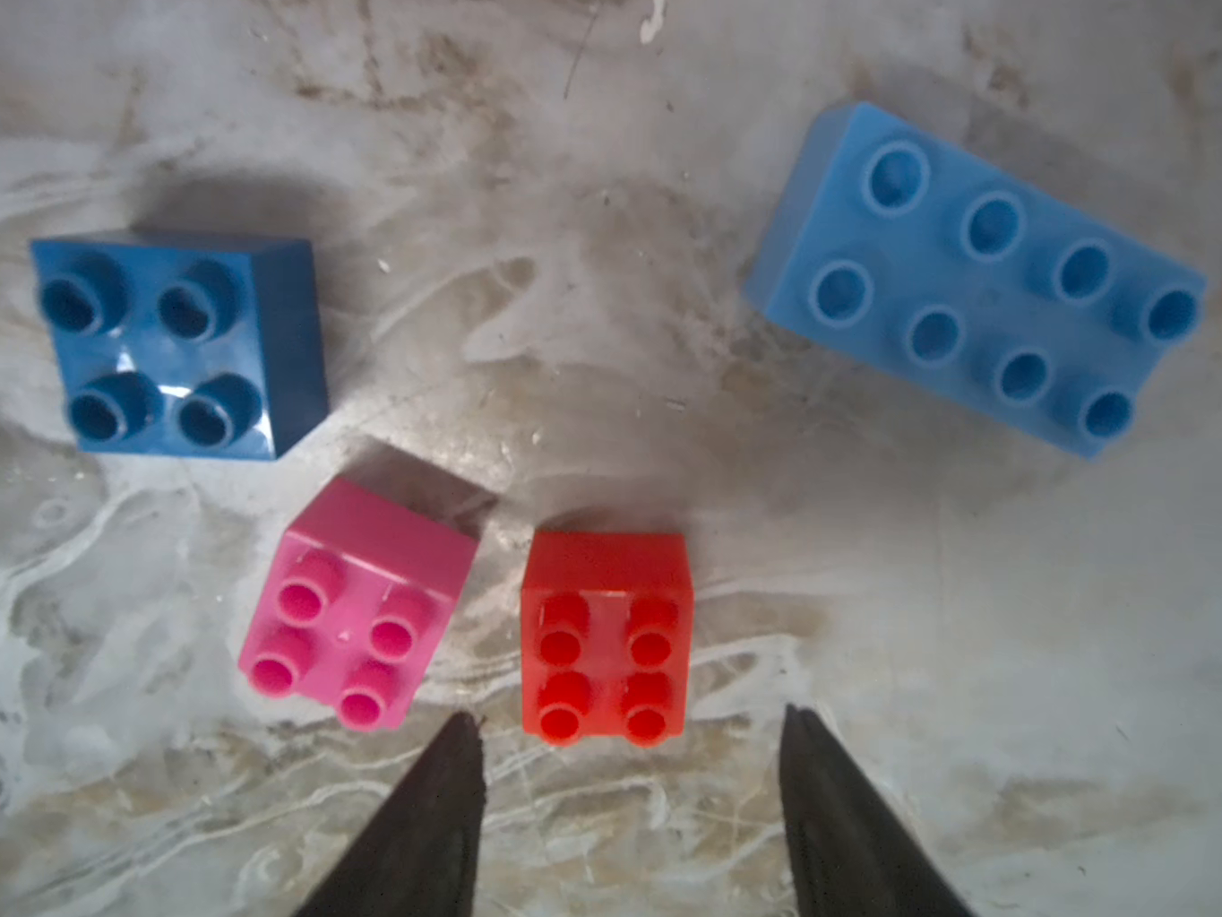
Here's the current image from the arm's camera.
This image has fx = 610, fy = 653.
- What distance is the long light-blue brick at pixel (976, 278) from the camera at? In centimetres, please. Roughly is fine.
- Close to 9 centimetres.
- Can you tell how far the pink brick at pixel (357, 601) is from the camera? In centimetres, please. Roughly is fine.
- I'd say 11 centimetres.
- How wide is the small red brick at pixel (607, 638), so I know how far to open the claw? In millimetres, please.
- I'd put it at 31 millimetres.
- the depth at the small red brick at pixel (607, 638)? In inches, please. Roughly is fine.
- That's 4 inches.
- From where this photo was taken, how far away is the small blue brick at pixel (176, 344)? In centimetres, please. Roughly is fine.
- It's about 9 centimetres away.
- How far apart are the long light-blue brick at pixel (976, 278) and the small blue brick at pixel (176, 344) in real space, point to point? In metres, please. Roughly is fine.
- My estimate is 0.12 metres.
